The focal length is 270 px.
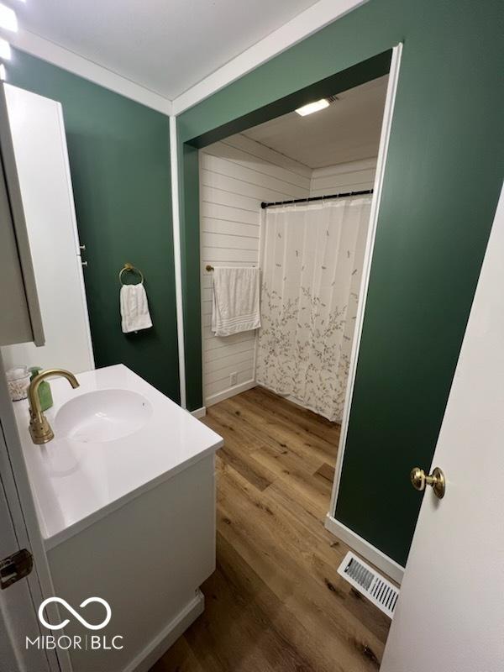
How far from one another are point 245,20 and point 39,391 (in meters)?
1.81

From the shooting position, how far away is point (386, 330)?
1.10 m

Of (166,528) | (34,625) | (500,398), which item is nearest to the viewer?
(500,398)

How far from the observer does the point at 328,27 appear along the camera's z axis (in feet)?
3.58

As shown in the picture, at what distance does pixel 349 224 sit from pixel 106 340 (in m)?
1.99

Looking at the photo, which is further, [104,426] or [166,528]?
[104,426]

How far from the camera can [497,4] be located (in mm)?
755

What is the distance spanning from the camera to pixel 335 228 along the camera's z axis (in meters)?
2.16

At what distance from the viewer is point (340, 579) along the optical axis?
1.26 m

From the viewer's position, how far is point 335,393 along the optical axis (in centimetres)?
235

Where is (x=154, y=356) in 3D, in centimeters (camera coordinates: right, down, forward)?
(-78, 16, 213)

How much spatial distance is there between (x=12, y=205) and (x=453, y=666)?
1.04 meters

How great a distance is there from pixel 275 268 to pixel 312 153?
1.10 m

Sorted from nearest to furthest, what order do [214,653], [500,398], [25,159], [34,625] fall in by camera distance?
[500,398]
[34,625]
[214,653]
[25,159]

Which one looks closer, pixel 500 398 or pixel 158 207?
pixel 500 398

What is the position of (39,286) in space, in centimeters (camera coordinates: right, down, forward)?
(-103, -24, 130)

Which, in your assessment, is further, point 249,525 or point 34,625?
point 249,525

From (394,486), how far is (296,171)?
2.85 meters

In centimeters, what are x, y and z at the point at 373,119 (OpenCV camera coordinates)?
(84, -150, 187)

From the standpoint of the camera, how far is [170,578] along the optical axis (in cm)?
92

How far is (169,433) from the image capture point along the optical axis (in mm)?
939

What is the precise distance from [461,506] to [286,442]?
5.77 feet

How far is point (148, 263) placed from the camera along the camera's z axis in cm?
193
